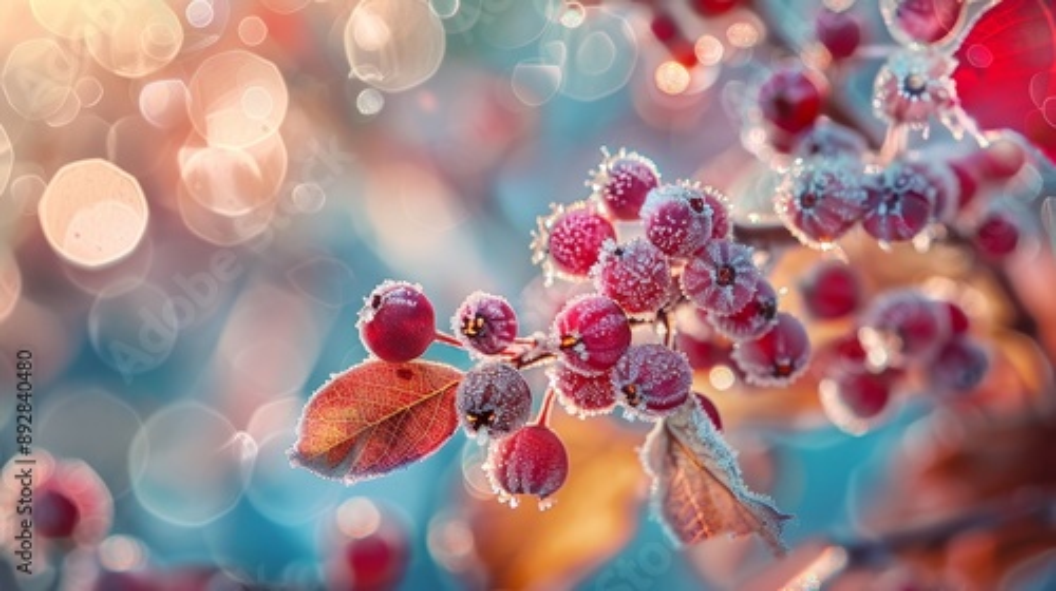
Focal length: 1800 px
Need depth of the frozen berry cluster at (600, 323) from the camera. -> 20.5 cm.
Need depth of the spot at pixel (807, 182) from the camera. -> 22.6 cm.
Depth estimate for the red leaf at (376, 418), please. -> 21.1 cm.
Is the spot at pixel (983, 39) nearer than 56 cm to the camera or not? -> Yes.
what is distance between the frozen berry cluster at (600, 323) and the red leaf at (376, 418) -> 2.9 cm.
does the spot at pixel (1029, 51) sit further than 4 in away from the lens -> Yes.
